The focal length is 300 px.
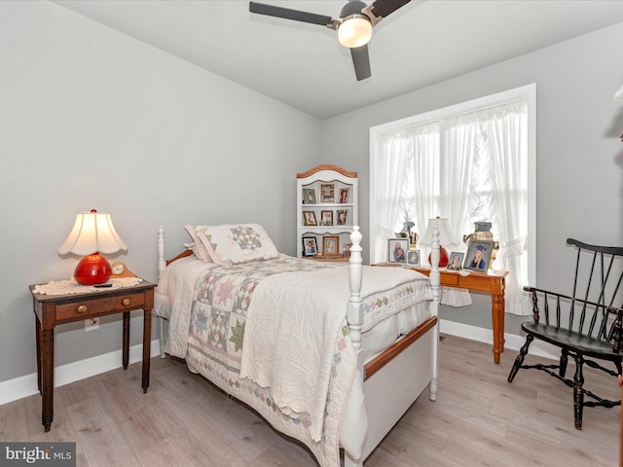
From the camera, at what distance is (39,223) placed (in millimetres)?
2137

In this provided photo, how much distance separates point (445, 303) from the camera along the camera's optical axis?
328cm

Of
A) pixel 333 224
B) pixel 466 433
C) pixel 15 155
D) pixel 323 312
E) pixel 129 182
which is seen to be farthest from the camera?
pixel 333 224

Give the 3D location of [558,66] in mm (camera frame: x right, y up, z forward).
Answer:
(2138, 1447, 2637)

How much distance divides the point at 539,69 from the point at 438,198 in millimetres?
1416

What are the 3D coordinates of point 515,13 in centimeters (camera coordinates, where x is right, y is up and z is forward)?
(151, 163, 225)

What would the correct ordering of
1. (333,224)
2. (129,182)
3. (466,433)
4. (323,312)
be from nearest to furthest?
(323,312) → (466,433) → (129,182) → (333,224)

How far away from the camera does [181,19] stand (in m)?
2.33

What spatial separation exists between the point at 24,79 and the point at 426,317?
10.3 feet

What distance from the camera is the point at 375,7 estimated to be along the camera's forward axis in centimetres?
152

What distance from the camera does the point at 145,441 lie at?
5.43ft

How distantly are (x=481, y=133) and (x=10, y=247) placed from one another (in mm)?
4018

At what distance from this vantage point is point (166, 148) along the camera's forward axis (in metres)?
2.79

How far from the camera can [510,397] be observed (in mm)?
2092

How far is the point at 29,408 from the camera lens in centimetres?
195

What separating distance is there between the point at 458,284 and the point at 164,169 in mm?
2876

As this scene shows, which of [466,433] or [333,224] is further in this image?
[333,224]

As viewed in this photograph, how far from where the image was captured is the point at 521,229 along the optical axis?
2855 mm

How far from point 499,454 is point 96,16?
3877 millimetres

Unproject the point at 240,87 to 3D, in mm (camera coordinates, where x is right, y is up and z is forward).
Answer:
(-787, 1634, 3395)

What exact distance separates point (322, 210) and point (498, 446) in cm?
292

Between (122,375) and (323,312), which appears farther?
(122,375)

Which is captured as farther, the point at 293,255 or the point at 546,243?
the point at 293,255
